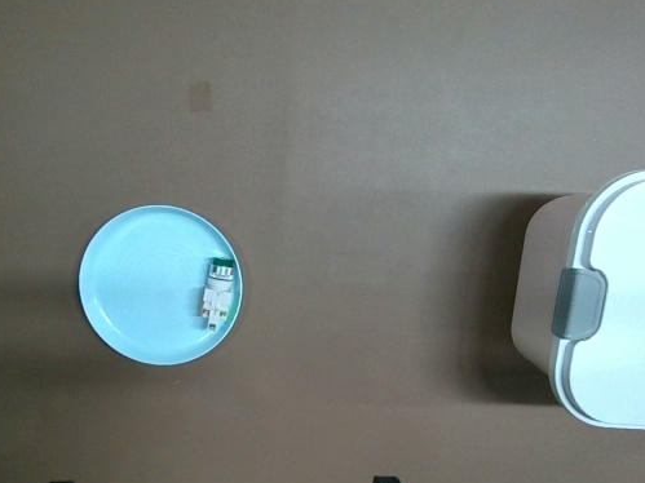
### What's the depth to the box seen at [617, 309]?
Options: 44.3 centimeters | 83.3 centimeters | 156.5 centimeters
44.3 centimeters

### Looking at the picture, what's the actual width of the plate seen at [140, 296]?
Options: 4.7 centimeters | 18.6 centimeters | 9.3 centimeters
18.6 centimeters

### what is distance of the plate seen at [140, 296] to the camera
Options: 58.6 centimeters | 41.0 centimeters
58.6 centimeters

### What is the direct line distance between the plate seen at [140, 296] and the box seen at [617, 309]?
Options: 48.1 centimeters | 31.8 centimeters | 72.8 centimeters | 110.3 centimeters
48.1 centimeters

